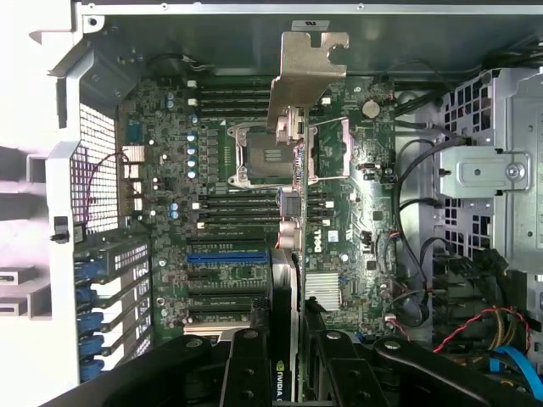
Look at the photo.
grip width for the silver bracket at [476, 171]:
0.048 meters
length of the silver bracket at [476, 171]:
0.084 meters
